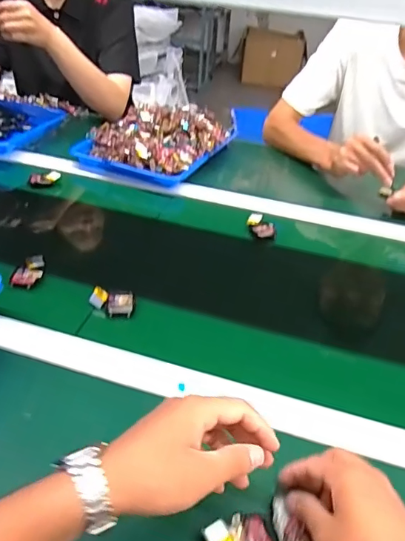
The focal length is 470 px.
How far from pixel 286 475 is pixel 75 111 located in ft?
3.162

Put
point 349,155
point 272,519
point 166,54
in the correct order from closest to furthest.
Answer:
1. point 272,519
2. point 349,155
3. point 166,54

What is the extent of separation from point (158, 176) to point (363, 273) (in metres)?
0.602

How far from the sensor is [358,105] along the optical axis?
1048mm

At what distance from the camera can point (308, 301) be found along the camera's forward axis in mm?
1240

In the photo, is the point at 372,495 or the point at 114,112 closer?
the point at 372,495

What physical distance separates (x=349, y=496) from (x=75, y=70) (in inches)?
37.84

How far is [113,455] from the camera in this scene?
312 millimetres

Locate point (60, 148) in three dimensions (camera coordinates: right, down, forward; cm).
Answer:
(-30.7, -26.4, 101.2)

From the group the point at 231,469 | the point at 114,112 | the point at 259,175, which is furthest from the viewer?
the point at 114,112

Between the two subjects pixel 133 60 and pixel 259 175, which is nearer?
pixel 259 175

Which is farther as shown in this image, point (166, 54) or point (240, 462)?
point (166, 54)

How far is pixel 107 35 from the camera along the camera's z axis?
43.20 inches

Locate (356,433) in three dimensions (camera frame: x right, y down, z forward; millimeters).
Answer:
(187, 198, 582)

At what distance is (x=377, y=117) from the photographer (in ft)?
3.438

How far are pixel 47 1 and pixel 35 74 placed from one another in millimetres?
169

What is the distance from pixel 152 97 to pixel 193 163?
32.98 inches

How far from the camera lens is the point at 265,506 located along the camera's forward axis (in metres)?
0.404

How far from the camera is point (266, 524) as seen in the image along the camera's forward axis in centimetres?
39.3

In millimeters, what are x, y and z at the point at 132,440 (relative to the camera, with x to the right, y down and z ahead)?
(-47, 114, 318)

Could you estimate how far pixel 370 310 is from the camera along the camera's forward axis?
117.7 centimetres

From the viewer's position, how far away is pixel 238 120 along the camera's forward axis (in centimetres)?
225.2

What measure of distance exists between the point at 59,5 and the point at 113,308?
886 mm
